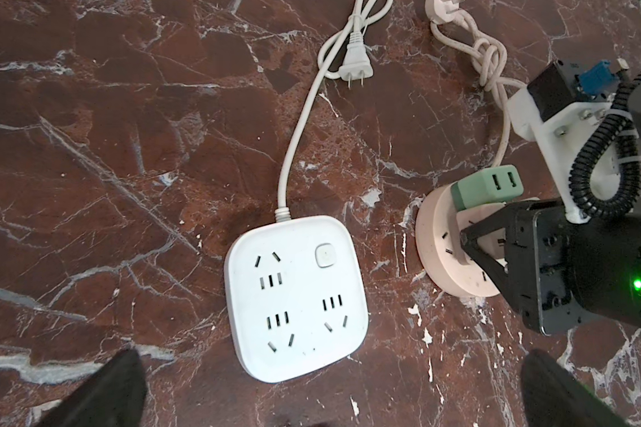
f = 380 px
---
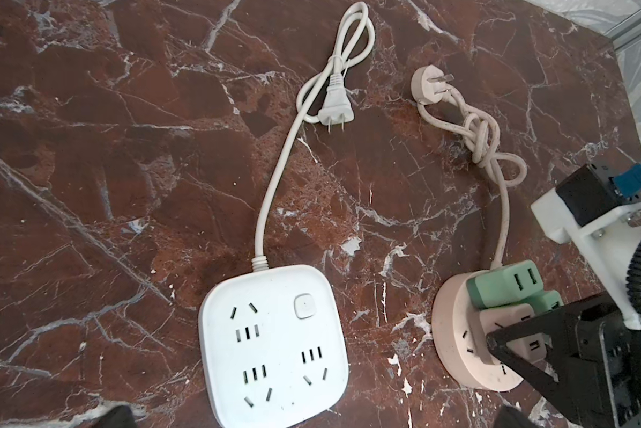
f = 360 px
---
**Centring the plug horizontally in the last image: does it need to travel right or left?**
left

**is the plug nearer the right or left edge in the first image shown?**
right

